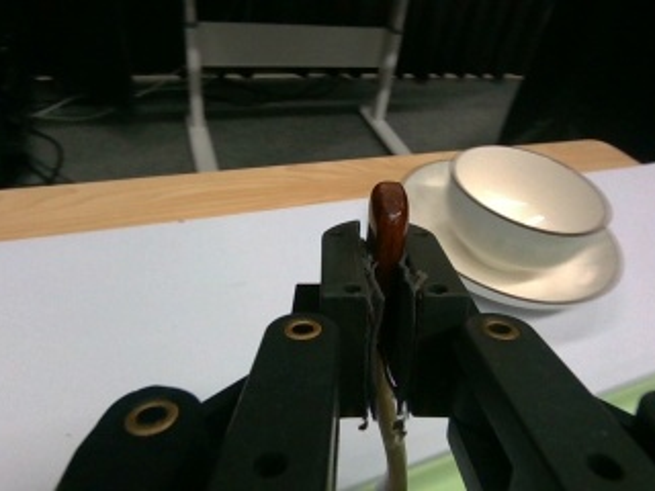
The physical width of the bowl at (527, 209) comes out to 115 mm.
